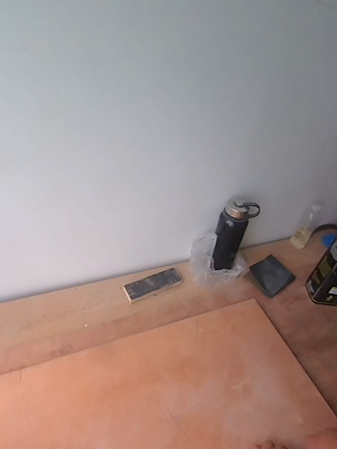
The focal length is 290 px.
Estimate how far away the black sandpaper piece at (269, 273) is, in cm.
95.2
